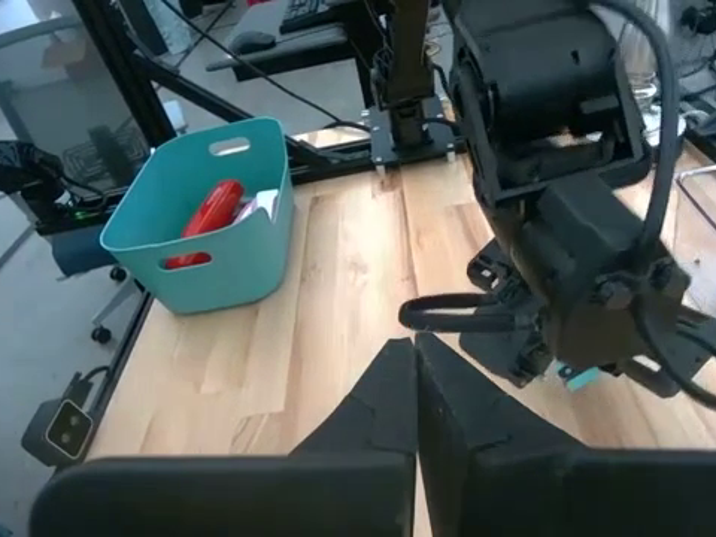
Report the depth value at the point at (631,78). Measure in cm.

58.6 centimeters

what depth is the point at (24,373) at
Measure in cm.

190.5 centimeters

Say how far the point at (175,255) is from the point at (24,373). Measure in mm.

1845 millimeters

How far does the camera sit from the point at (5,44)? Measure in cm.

158.1 centimeters

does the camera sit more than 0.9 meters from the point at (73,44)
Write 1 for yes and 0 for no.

1

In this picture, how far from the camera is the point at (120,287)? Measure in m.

2.187 meters

